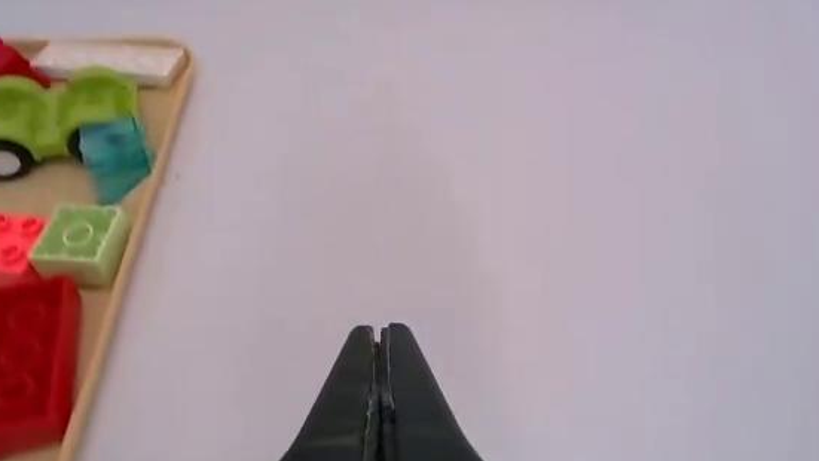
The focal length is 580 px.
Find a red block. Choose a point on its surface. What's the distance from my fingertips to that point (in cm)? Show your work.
Where the fingertips would meet: at (375, 357), depth ≈ 9.5 cm
Red block: at (20, 368), depth ≈ 22.3 cm
Ahead = object depth - fingertip depth = 22.3 - 9.5 = 12.8 cm
Right of the fingertips ≈ -13.7 cm
Down from the fingertips ≈ 5.1 cm
Straight-line distance = sqrt(ahead^2 + right^2 + down^2) = sqrt(12.8^2 + (-13.7)^2 + 5.1^2) = 19.4 cm
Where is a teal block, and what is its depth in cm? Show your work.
Position in the image: (115, 156)
Edges: (105, 123), (127, 193)
Span in pixels = sqrt((127 - 105)^2 + (193 - 123)^2) = 73 px
Physical span ≈ 3.9 cm
Depth = focal length * physical span / span in pixels = 580 * 3.9 / 73 = 31.0 cm
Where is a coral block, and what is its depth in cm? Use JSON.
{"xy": [0, 250], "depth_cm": 26.3}
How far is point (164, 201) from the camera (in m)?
0.32
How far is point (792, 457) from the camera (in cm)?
22.3
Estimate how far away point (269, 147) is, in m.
0.35
